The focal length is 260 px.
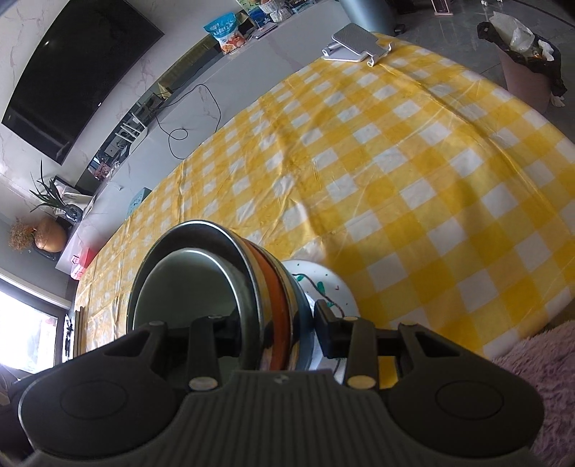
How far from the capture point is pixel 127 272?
1.715 feet

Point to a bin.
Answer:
(528, 61)

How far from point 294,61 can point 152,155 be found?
1.053 m

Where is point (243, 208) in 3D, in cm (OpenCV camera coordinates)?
(-5.6, -4.8, 37.8)

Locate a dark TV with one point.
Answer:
(79, 72)

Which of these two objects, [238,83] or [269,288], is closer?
[269,288]

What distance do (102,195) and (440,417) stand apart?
211.0cm

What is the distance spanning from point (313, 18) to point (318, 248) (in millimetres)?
1527

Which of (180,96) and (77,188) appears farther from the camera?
(77,188)

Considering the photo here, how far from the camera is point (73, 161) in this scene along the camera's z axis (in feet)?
5.135

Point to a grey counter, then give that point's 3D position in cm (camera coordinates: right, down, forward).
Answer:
(230, 75), at (-29.8, -94.2, 129.8)

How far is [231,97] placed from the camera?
140.0cm

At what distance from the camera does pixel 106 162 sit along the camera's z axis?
170.5cm

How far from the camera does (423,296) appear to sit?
0.199m

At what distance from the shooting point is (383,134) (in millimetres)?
295

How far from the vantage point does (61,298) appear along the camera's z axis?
6.681 ft

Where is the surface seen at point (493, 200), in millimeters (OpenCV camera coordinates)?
(192, -38, 188)

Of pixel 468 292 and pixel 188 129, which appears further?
pixel 188 129

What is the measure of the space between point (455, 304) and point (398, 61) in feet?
1.263

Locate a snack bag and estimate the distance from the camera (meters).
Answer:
(226, 32), 1.225 meters

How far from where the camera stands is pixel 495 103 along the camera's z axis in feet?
0.709
